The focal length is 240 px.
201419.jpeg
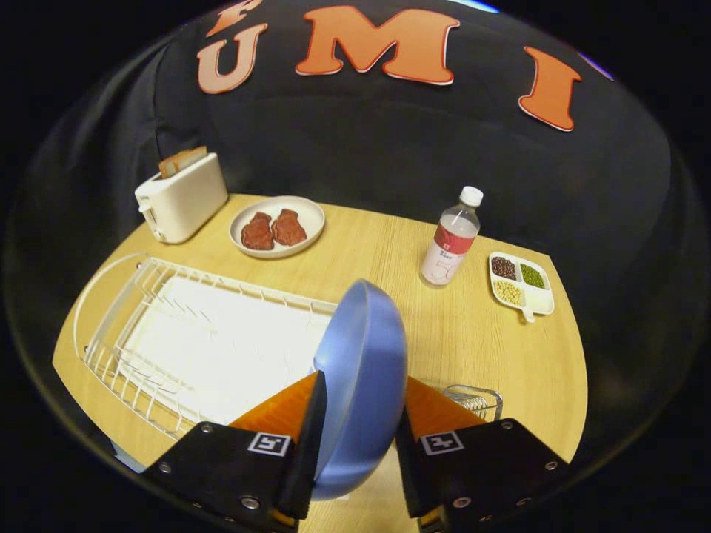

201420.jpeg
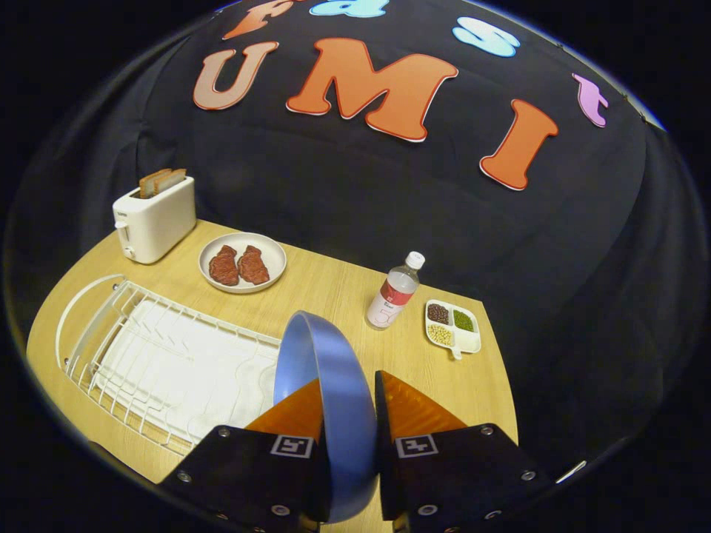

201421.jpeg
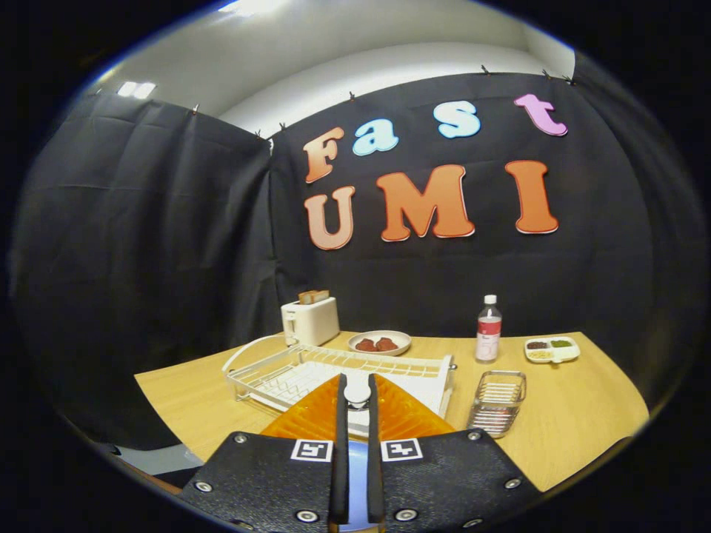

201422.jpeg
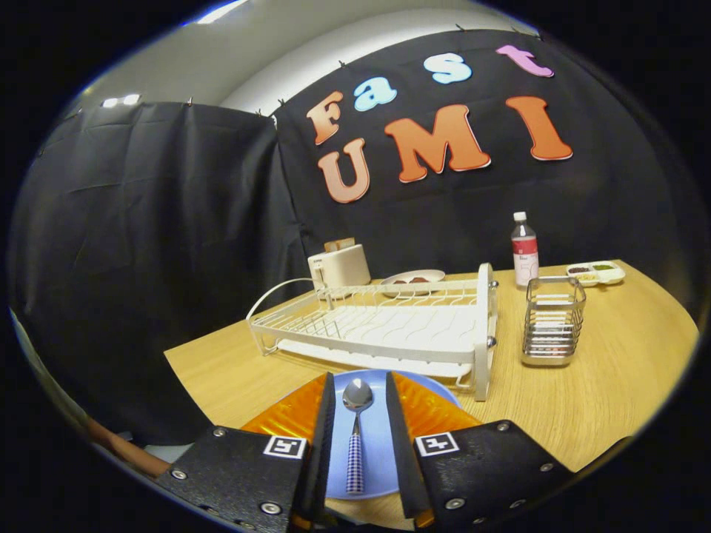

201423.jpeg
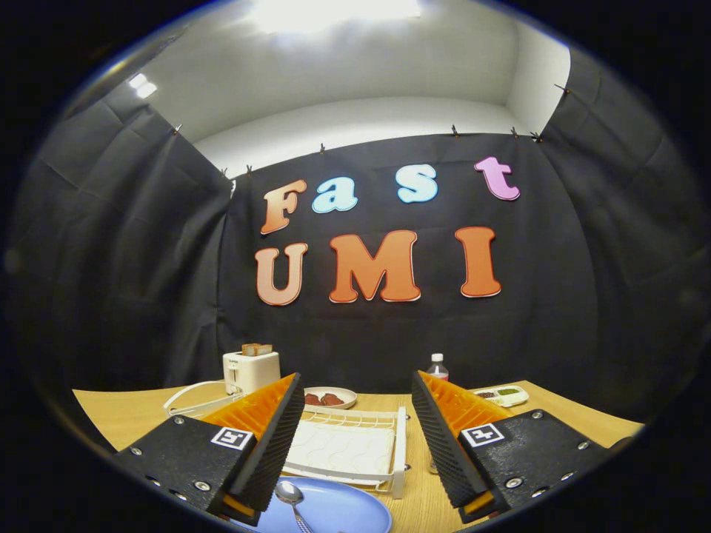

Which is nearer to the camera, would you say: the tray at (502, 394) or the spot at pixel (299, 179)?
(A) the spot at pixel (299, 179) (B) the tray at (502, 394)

(B) the tray at (502, 394)

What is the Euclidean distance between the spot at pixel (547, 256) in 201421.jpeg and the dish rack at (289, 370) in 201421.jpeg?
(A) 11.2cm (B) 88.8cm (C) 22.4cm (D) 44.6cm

(B) 88.8cm

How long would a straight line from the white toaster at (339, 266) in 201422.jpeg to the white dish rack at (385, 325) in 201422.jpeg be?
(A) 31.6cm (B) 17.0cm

(A) 31.6cm

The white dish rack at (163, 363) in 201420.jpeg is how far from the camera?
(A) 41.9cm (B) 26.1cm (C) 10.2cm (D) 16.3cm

(B) 26.1cm

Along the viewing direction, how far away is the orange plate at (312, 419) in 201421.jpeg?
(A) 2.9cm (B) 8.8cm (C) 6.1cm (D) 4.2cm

(B) 8.8cm

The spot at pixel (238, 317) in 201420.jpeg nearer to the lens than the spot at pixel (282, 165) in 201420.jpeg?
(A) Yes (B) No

(A) Yes

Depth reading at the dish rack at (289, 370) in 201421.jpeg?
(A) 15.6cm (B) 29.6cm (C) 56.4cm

(C) 56.4cm

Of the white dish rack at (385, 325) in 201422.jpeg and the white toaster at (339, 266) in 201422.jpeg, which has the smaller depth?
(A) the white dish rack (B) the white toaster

(A) the white dish rack

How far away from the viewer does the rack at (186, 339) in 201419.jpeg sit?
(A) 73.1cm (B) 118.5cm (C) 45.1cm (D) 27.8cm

(D) 27.8cm

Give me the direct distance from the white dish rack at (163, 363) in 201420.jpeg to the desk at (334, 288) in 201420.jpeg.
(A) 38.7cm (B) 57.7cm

(A) 38.7cm

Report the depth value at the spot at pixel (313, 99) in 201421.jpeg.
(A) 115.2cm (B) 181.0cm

(A) 115.2cm

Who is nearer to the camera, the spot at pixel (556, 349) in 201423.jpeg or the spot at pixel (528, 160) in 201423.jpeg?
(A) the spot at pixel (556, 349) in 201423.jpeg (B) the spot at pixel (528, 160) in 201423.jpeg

(A) the spot at pixel (556, 349) in 201423.jpeg

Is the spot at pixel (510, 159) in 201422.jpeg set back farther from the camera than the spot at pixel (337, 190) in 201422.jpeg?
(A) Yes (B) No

(B) No

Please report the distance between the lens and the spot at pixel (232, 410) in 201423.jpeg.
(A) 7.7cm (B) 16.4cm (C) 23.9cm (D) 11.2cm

(A) 7.7cm

